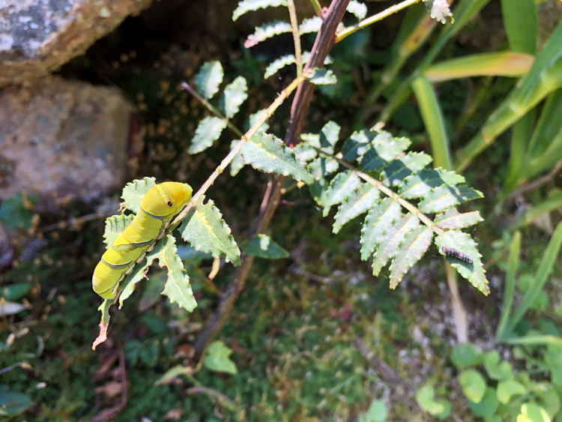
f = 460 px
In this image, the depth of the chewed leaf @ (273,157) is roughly 0.138 meters.
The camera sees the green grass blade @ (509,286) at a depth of 0.245 meters.
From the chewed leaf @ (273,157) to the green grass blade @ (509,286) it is 0.173 meters.
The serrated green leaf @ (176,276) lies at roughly 0.132 meters from the camera.
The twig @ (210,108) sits 0.175 meters from the camera.
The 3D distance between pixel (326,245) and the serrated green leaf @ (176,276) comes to 0.173 meters.
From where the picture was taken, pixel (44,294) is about 0.245 meters away.
